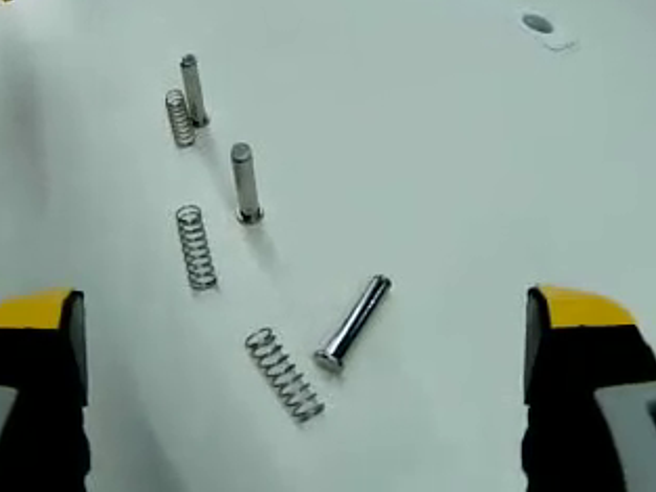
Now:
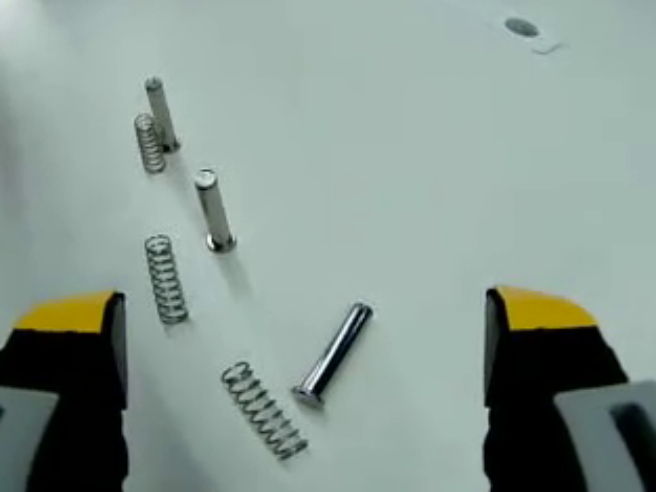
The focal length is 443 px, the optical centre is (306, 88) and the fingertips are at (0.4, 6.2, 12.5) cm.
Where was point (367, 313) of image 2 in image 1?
[386, 285]
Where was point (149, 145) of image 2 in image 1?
[180, 120]
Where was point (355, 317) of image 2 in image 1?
[374, 288]
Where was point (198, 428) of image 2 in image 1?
[221, 389]
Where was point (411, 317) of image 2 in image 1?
[429, 293]
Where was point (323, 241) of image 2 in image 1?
[346, 217]
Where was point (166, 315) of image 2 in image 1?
[196, 281]
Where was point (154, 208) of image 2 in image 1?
[184, 180]
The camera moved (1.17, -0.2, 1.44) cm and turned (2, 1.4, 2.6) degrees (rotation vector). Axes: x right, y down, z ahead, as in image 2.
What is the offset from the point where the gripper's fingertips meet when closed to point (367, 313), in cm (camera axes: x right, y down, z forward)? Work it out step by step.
In image 1: (386, 285)
Lens distortion: too large to triangulate
Depth by eye ≈ 20.1 cm
Right of the camera ≈ 3.0 cm
Down from the camera ≈ 11.3 cm
From the fingertips = (right, down, depth) - fingertips = (3.0, 11.3, 20.1) - (0.4, 6.2, 12.5) = (2.6, 5.1, 7.6) cm
Would the fingertips close on that exact spot? no
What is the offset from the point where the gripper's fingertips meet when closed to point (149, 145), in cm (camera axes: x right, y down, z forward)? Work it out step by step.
In image 1: (180, 120)
Lens distortion: too large to triangulate
Depth by eye ≈ 30.1 cm
Right of the camera ≈ -11.2 cm
Down from the camera ≈ 4.1 cm
From the fingertips = (right, down, depth) - fingertips = (-11.2, 4.1, 30.1) - (0.4, 6.2, 12.5) = (-11.6, -2.1, 17.6) cm
Would the fingertips close on that exact spot? no
